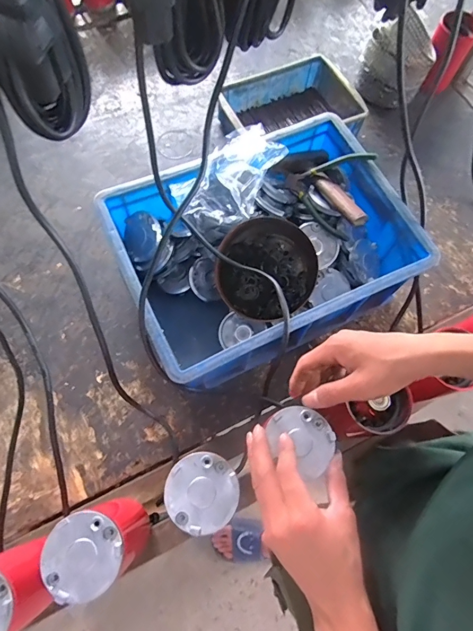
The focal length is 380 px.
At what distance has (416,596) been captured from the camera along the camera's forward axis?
310mm

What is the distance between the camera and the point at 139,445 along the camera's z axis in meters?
0.56

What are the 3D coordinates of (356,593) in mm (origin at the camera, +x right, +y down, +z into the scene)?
(104, 241, 334)

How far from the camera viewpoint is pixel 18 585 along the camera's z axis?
461mm

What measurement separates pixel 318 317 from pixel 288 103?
0.55 metres

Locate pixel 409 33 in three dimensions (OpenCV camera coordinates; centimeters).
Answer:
(31.8, -51.9, 70.9)

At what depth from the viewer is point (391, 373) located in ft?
1.19

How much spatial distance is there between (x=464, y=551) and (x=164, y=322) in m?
0.46

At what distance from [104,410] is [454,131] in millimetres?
908

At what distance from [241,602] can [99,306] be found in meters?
1.11

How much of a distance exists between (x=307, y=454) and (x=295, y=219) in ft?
1.26

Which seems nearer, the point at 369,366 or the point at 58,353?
the point at 369,366

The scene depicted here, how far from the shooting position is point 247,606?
1.20 metres

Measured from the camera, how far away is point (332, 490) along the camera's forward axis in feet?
1.24

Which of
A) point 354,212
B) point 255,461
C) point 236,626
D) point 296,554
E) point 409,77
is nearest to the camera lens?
point 296,554

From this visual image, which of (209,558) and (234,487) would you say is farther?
(209,558)

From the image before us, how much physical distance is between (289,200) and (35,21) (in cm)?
50.8

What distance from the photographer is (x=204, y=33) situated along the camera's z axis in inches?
13.35

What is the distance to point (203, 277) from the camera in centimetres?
61.9

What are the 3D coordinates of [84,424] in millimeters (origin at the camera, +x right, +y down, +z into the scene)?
(-226, 163, 571)

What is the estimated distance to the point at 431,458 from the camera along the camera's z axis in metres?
0.42

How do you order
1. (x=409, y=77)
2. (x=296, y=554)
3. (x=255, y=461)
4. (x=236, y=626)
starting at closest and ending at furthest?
1. (x=296, y=554)
2. (x=255, y=461)
3. (x=409, y=77)
4. (x=236, y=626)
